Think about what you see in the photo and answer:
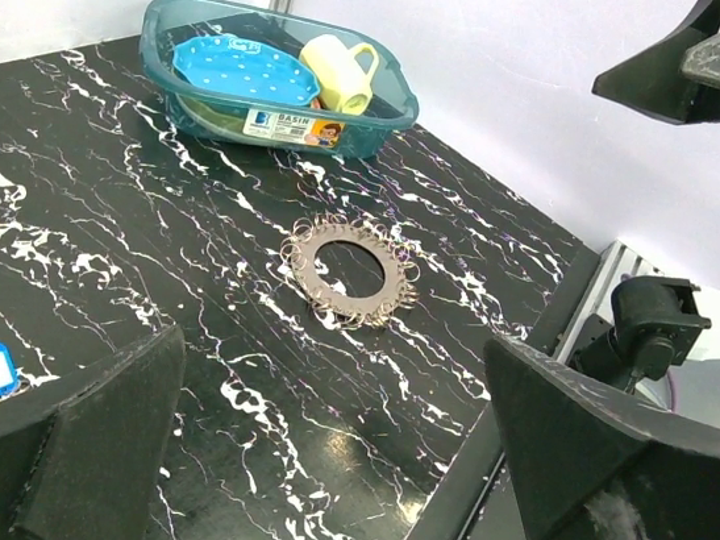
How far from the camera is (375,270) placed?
60.7 centimetres

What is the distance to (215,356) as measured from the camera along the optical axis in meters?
0.46

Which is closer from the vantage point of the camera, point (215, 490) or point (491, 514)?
point (215, 490)

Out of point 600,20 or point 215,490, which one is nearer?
point 215,490

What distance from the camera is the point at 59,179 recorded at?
532mm

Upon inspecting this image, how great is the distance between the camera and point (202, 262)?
0.53m

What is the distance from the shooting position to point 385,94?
783 mm

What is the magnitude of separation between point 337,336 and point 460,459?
0.17 metres

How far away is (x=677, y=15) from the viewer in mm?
655

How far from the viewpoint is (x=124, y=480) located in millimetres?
106

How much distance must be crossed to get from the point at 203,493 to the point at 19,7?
0.60 metres

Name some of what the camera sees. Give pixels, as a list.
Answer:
- keyring (374, 306)

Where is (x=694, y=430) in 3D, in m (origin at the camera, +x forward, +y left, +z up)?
(0.081, -0.052, -0.025)

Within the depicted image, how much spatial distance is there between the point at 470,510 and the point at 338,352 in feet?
0.62

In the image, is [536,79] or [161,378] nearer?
[161,378]

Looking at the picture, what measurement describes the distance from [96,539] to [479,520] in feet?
1.39

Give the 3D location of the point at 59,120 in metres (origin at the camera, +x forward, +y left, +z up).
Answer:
(0.587, 0.352, 0.175)

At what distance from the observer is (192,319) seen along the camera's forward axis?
0.48 metres
